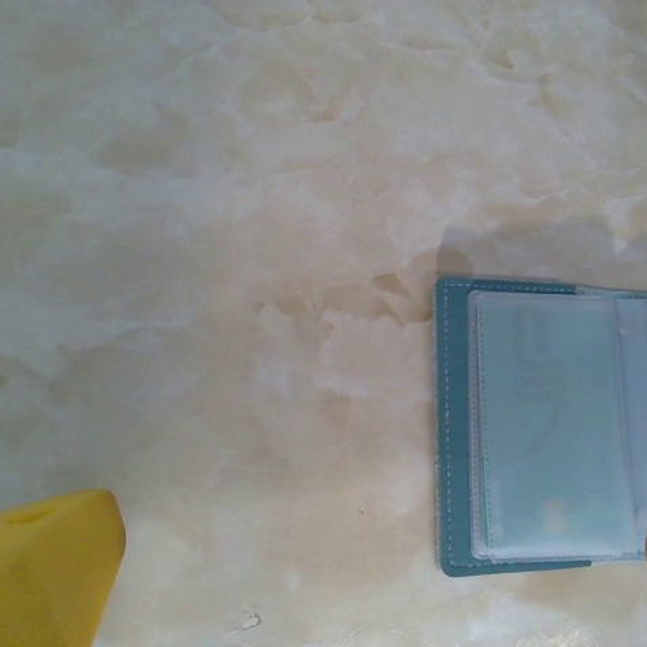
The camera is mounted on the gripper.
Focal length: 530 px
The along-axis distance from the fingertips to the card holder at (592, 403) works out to 3.8 in.
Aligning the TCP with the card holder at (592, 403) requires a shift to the right.
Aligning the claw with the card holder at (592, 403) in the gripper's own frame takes 3.0 in to the right and 1.6 in down.
